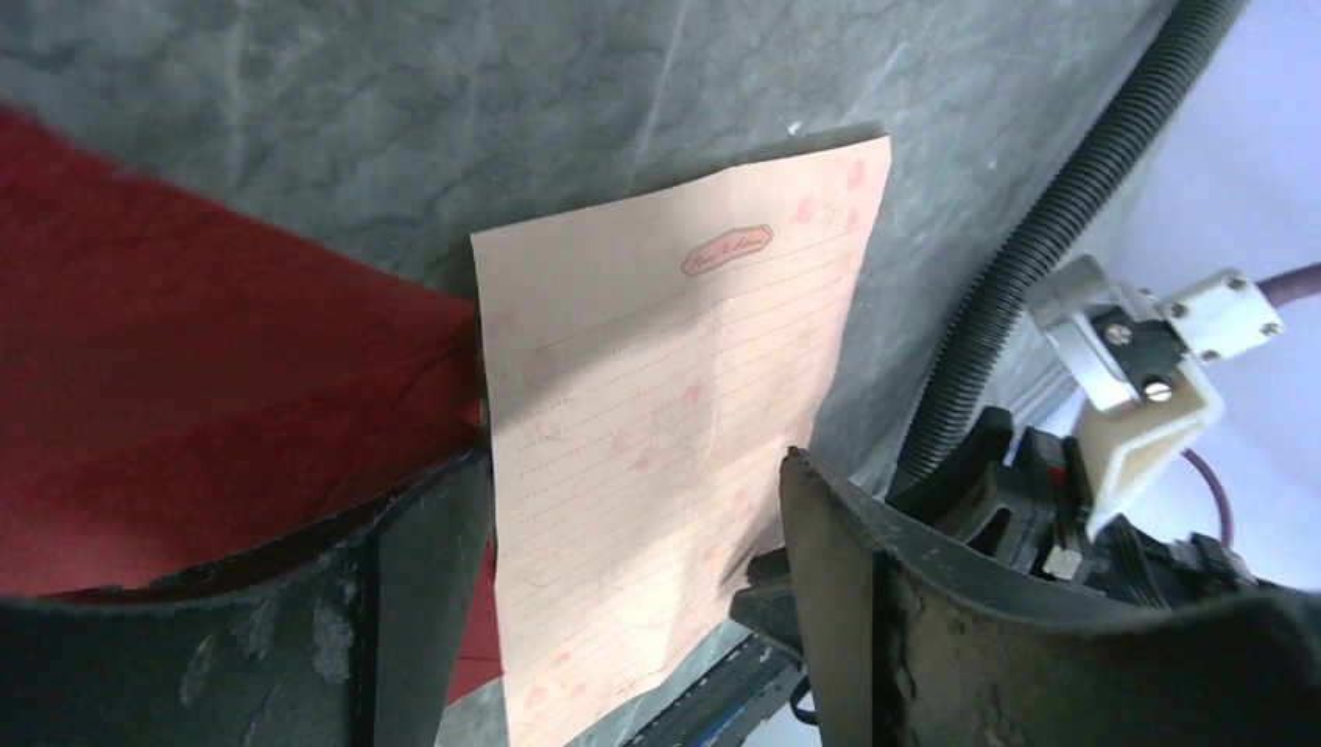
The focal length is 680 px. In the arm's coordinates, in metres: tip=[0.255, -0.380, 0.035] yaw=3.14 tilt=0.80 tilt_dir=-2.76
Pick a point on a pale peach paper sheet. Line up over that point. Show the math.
Pale peach paper sheet: pixel (667, 296)
Where the gripper would land: (566, 408)
Offset right in the image: about 0.032 m
Offset up in the image: about 0.020 m
Image right, in the arm's axes = (cos(yaw), sin(yaw)) = (cos(3.14), sin(3.14)) = (-1.000, 0.002)
Image up, in the arm's axes = (-sin(yaw), cos(yaw)) = (-0.002, -1.000)
Move = offset right * image right + offset up * image up = 0.032 * (-1.000, 0.002) + 0.020 * (-0.002, -1.000) = (-0.032, -0.020) m
Target = tip + move = (0.255, -0.380) + (-0.032, -0.020) = (0.223, -0.400) m
Length of the move = sqrt((-0.032)^2 + (-0.020)^2) = 0.038 m
Already lined up (within 0.02 m)? 0.038 >= 0.02, so no
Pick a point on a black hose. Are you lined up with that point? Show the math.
Black hose: pixel (1176, 58)
Where the gripper would land: (566, 408)
Offset right in the image: about 0.311 m
Offset up in the image: about 0.048 m
Image right, in the arm's axes = (cos(yaw), sin(yaw)) = (cos(3.14), sin(3.14)) = (-1.000, 0.002)
Image up, in the arm's axes = (-sin(yaw), cos(yaw)) = (-0.002, -1.000)
Move = offset right * image right + offset up * image up = 0.311 * (-1.000, 0.002) + 0.048 * (-0.002, -1.000) = (-0.311, -0.047) m
Target = tip + move = (0.255, -0.380) + (-0.311, -0.047) = (-0.056, -0.427) m
Length of the move = sqrt((-0.311)^2 + (-0.047)^2) = 0.315 m
Lined up (within 0.02 m)? 0.315 >= 0.02, so no
